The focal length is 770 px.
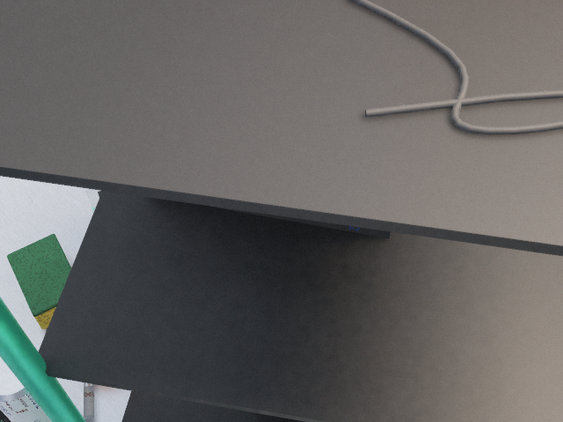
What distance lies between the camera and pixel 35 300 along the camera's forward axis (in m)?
0.83

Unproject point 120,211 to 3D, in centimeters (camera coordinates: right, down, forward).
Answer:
(-13.0, 0.0, 62.6)

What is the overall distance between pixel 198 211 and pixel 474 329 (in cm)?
23.4

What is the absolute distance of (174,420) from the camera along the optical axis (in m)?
0.78

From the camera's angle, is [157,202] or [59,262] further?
[59,262]

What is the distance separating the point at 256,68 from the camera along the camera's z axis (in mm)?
367

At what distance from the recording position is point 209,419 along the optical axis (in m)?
0.78

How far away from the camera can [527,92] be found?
348mm

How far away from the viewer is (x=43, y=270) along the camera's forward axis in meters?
0.85

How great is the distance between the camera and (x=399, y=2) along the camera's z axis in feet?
1.28

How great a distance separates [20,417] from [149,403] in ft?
0.45

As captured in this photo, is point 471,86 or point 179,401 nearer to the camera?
point 471,86

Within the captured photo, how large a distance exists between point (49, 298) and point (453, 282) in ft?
1.50

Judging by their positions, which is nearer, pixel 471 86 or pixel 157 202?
pixel 471 86

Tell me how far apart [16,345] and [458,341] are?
11.96 inches

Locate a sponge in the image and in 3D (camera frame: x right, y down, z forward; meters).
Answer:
(41, 276), at (-0.263, 0.072, 0.847)

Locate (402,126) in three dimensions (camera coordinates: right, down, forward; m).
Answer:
(0.054, -0.038, 0.344)

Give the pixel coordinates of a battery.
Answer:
(88,401)

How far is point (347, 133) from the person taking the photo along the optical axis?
1.123 ft
